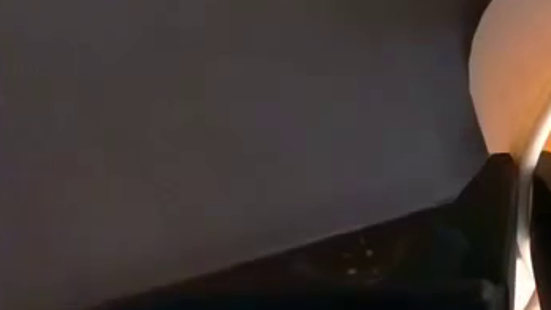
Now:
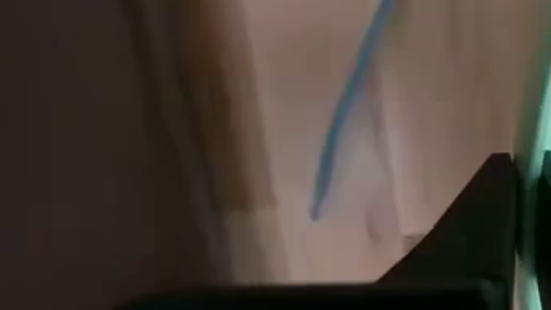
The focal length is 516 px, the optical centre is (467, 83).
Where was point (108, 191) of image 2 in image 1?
out of view
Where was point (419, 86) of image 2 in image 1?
out of view
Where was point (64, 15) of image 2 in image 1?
out of view
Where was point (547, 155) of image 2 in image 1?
on the gripper
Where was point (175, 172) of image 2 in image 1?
out of view
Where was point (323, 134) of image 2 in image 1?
out of view
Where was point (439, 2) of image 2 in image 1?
out of view
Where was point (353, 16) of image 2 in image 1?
out of view
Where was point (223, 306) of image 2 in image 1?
on the gripper
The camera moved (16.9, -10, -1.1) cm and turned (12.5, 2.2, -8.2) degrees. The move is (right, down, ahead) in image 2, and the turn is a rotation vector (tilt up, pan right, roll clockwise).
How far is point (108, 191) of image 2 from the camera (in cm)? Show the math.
Same point in image 1: out of view, so can't triangulate
Depth by eye ≈ 18.8 cm
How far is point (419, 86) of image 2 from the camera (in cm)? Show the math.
Same point in image 1: out of view, so can't triangulate
Depth by eye ≈ 19.9 cm
